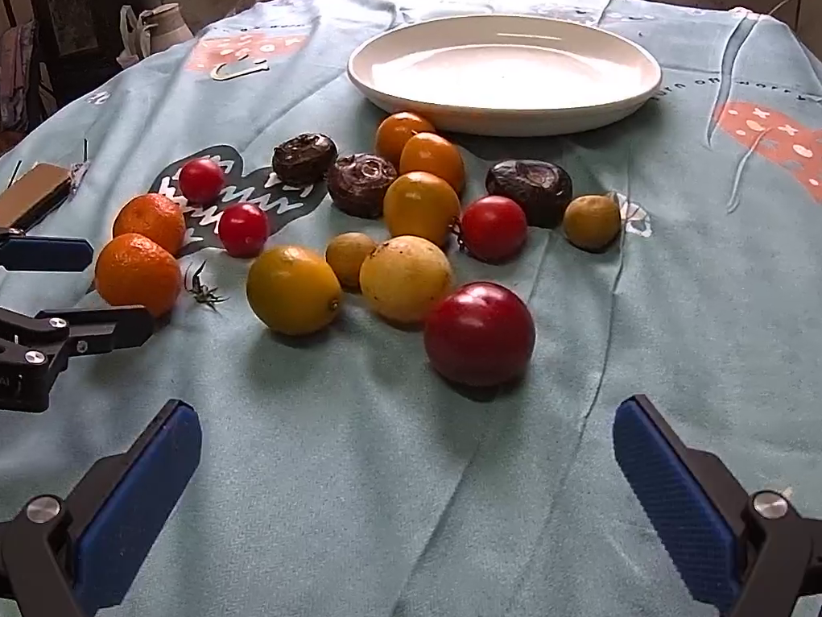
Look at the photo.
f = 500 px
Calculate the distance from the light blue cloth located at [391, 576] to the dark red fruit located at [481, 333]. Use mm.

86 mm

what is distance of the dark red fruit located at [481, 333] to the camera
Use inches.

6.6 in

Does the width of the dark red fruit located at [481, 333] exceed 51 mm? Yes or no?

no

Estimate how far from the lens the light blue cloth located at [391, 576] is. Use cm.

12.6 cm

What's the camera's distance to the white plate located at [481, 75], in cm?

40.8 cm

